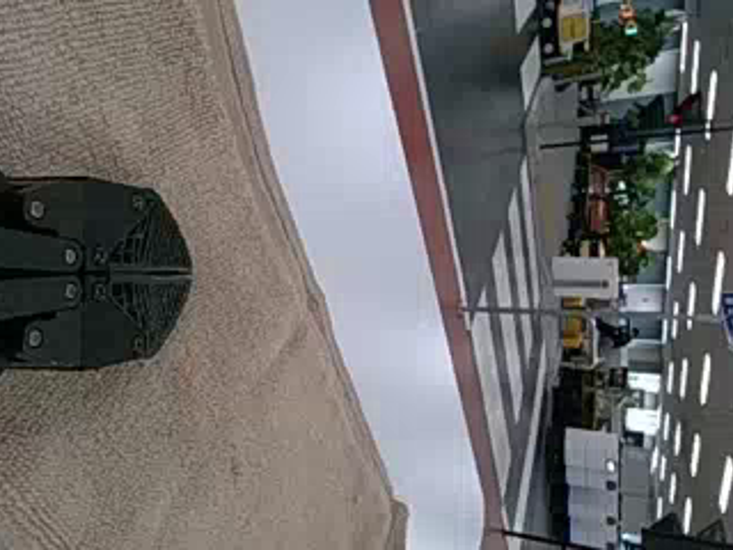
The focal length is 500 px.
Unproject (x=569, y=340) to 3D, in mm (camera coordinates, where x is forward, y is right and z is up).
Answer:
(8901, 3598, -1160)

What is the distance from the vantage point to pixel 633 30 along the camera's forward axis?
789.6 cm

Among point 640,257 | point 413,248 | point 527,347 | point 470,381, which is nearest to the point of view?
point 413,248

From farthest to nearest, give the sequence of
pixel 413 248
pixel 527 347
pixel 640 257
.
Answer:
pixel 640 257, pixel 527 347, pixel 413 248

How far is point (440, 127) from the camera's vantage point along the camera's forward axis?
3249 millimetres

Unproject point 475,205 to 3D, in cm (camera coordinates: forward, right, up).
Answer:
(404.4, 87.9, 56.7)

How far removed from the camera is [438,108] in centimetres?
321.7

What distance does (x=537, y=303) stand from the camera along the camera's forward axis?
7076 mm

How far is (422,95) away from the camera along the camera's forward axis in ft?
9.555

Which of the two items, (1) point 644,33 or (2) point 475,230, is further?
(1) point 644,33

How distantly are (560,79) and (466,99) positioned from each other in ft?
16.779

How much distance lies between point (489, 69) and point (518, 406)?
3.780 metres

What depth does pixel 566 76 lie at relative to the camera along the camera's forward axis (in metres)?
7.930

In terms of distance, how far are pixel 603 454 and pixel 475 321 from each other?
210.31 inches

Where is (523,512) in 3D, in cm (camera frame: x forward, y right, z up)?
(626.6, 196.9, -298.2)

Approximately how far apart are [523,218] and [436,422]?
6043 millimetres

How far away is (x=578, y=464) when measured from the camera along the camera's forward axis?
26.052 ft

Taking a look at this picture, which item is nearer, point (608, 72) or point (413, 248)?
point (413, 248)

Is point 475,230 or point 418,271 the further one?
point 475,230

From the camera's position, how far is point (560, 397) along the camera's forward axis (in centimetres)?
911.2

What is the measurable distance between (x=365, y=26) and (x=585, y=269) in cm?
795.3

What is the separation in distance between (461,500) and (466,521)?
1.52 inches

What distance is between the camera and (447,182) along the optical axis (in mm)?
3385
